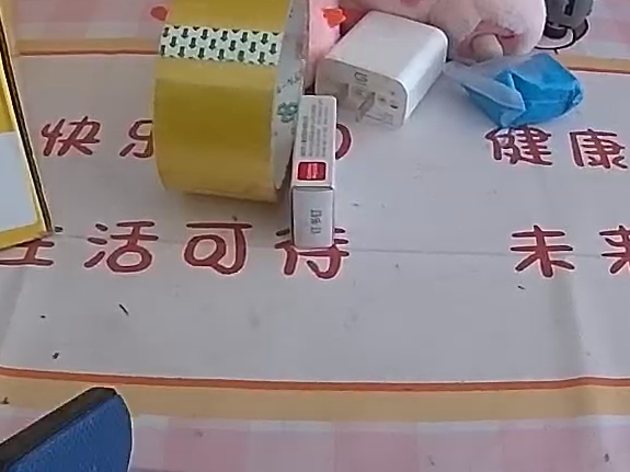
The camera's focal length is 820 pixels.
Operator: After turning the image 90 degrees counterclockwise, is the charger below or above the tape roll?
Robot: Above.
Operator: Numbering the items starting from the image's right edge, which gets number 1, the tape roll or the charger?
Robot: The charger.
